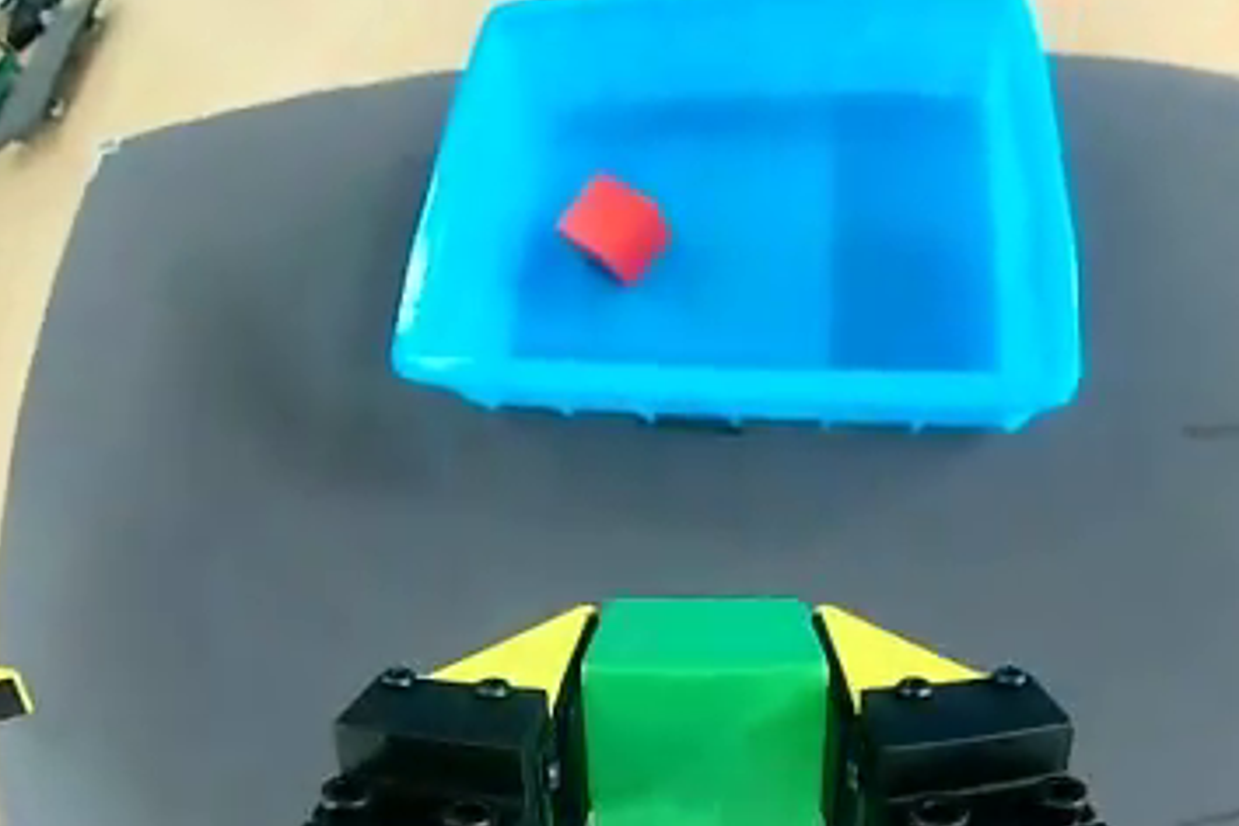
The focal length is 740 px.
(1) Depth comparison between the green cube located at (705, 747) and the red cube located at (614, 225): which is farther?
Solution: red cube
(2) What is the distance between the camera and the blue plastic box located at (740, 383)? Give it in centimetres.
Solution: 21.9
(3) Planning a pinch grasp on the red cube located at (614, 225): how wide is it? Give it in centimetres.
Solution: 4.0
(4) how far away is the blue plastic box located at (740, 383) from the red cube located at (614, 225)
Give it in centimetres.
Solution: 10.2
